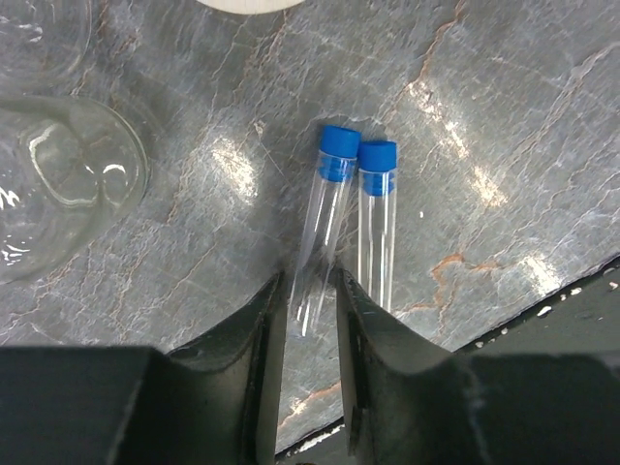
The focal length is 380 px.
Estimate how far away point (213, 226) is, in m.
0.143
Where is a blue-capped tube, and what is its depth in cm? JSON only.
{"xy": [334, 170], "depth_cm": 12.8}
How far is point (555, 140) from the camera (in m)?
0.132
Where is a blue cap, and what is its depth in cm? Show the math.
Position in the image: (378, 155)
Opposite edges: (358, 156), (396, 156)
Size in the image = 396 - 358 = 38 px
Physical size ≈ 1.2 cm
Distance = focal length × physical size / size in the image = 380 × 1.2 / 38 = 12.0 cm
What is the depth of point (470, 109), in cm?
12.8
